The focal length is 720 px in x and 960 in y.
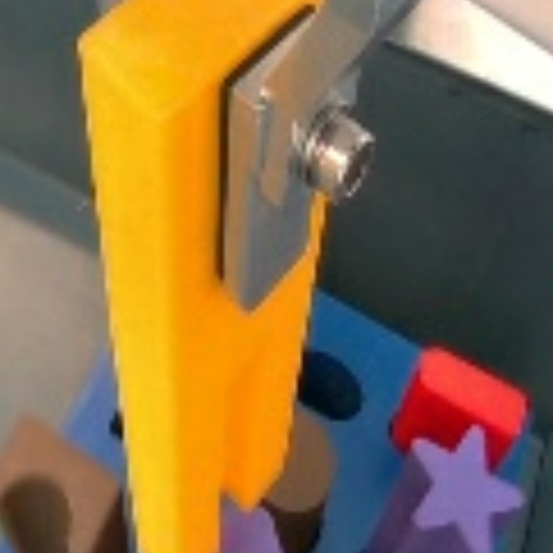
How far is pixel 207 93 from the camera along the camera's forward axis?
11.6 cm

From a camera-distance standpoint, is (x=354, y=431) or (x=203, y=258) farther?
(x=354, y=431)

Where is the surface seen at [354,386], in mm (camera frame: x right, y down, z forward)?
(44, 48, 423)

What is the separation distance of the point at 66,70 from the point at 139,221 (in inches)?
14.85

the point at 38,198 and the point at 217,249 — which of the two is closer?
the point at 217,249

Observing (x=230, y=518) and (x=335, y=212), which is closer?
(x=230, y=518)

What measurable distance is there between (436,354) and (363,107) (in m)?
0.12

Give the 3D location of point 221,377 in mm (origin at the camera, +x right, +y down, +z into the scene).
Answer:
(-14, 19, 174)

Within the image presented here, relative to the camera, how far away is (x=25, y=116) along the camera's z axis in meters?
0.51

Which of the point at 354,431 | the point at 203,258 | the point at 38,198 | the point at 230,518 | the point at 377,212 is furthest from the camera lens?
the point at 38,198

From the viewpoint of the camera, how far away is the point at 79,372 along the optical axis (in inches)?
17.84

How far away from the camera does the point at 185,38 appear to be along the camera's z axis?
119 millimetres

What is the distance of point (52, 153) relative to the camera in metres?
0.51

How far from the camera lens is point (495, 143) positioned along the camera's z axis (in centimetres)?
40.3

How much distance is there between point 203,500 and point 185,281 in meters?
0.08

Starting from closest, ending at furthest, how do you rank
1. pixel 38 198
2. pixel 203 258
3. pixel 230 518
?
1. pixel 203 258
2. pixel 230 518
3. pixel 38 198

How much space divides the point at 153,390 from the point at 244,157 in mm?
59

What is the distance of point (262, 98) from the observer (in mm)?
115

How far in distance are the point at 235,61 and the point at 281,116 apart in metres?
0.01

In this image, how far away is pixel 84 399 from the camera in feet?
1.28

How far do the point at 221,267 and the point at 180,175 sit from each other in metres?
0.03

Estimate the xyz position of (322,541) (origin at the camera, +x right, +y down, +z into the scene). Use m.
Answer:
(0.023, 0.103, 0.370)

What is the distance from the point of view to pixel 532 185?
1.330 ft
